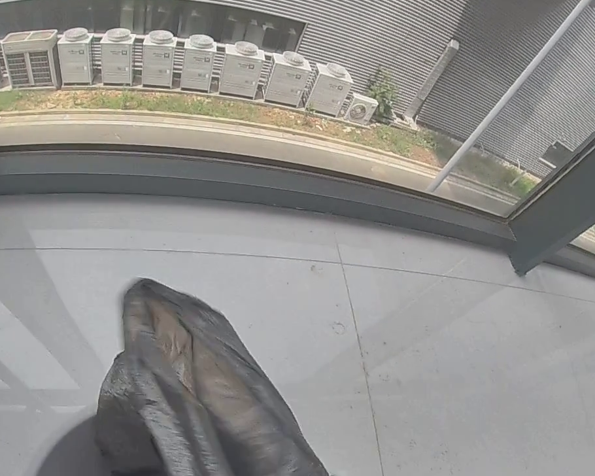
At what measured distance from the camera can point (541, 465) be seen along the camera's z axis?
59.5 centimetres

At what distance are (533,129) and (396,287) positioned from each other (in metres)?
0.544

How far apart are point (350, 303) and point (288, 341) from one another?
0.546 feet

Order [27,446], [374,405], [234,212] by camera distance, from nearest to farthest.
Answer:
[27,446]
[374,405]
[234,212]

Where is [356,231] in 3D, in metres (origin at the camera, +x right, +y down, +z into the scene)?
(0.138, -0.017, 0.816)

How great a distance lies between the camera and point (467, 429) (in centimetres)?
58.9

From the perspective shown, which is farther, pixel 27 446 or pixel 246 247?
pixel 246 247

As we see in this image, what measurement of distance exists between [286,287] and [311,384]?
19.4 centimetres

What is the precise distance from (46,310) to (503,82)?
3.262 ft

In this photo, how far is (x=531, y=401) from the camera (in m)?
0.698

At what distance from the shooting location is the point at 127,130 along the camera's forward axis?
665mm

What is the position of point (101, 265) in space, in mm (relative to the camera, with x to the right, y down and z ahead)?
(-348, 33, 554)

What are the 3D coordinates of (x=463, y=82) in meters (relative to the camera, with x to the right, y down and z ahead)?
(0.343, -0.340, 0.684)

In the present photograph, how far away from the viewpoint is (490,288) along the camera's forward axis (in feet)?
2.901

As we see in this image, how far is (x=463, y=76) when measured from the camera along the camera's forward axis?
673 mm

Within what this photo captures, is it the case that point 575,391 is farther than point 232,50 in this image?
Yes

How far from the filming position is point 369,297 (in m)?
0.708

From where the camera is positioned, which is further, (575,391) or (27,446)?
(575,391)

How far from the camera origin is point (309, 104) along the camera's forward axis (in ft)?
2.397

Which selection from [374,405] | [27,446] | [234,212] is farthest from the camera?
[234,212]

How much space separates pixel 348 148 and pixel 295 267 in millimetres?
328

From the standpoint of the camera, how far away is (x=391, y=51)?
62.7 cm

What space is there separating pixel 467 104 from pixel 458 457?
743 mm
